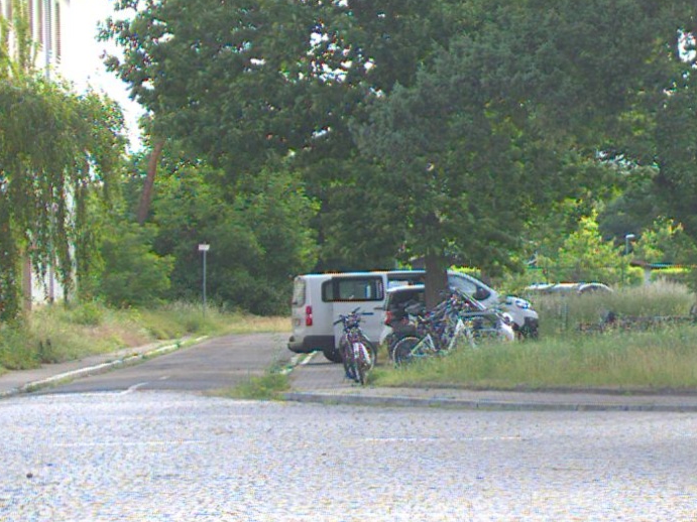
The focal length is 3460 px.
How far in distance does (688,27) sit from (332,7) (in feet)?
49.1

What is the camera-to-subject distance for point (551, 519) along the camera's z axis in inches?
840

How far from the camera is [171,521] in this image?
21.6 metres

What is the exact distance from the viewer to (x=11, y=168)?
76.0 m

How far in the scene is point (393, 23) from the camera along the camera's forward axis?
60.2 m

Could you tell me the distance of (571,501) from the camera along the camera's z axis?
2315cm

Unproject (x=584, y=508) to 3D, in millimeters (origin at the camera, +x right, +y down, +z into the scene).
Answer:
(1544, 1611, 22582)

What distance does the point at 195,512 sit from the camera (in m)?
22.4

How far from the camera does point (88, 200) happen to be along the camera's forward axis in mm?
74794

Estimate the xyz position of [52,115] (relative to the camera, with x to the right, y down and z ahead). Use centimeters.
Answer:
(-626, -307, 7334)

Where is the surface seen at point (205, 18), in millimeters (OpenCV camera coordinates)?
(-2605, -4385, 63069)

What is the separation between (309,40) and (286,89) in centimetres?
184

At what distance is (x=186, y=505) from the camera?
76.1 ft

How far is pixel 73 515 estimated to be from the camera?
893 inches
